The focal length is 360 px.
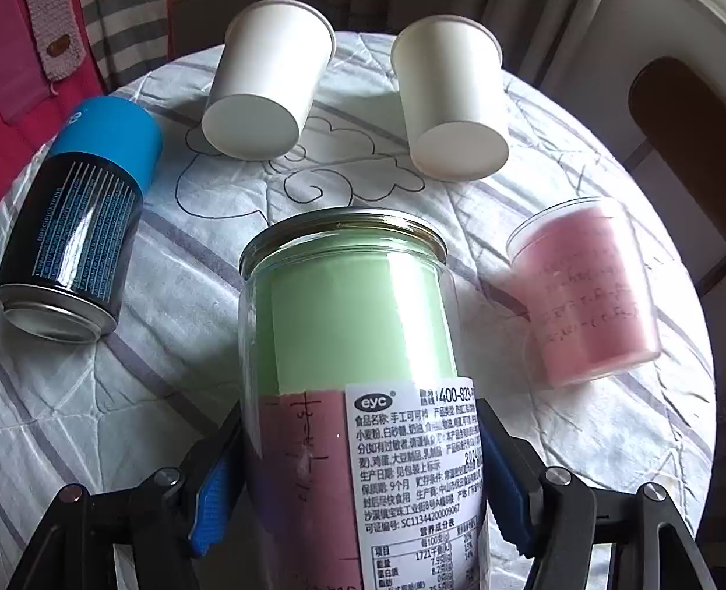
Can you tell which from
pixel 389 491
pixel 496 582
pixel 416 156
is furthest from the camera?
pixel 416 156

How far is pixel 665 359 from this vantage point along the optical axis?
0.156 meters

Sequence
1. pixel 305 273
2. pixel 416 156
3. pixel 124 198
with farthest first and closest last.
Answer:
pixel 416 156 > pixel 124 198 > pixel 305 273

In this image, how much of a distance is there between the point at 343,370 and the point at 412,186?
0.137 meters

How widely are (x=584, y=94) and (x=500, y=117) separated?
0.626 metres

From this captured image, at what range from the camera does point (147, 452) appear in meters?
0.115

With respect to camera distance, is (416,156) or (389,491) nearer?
(389,491)

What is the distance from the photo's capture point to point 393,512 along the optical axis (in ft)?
0.196

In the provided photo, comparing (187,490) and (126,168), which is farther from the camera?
(126,168)

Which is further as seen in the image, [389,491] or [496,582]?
[496,582]

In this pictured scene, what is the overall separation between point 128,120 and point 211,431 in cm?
14.8

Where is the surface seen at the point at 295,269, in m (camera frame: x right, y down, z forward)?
(-0.016, -0.006, 0.083)

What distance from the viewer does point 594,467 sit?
0.127m

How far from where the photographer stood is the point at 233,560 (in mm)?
102

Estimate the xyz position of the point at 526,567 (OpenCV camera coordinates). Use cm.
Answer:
(7.0, 11.3, 10.6)

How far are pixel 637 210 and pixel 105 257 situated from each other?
327mm

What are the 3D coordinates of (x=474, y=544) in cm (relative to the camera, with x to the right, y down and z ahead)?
(2.6, 5.7, 6.5)

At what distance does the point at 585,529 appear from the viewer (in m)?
0.050

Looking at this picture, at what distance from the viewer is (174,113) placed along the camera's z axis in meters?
0.198

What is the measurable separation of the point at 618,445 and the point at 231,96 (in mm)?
248

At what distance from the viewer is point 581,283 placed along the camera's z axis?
11.7cm

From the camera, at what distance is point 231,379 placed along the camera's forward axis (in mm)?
133

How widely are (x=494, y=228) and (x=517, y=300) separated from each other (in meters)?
0.041
